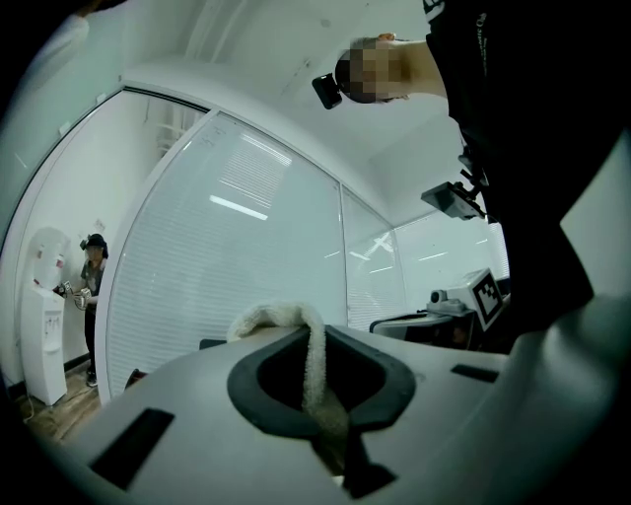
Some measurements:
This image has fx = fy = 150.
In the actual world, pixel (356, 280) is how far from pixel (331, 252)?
31.8 cm
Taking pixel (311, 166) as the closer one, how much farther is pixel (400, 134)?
21.2 cm
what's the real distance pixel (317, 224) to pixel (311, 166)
55.0 cm
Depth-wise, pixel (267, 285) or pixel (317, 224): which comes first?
Pixel (267, 285)
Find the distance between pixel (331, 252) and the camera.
102.9 cm
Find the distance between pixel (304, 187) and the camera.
102.5 cm
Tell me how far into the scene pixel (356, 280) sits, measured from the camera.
112.5 cm
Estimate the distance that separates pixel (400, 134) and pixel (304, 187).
149.5 cm
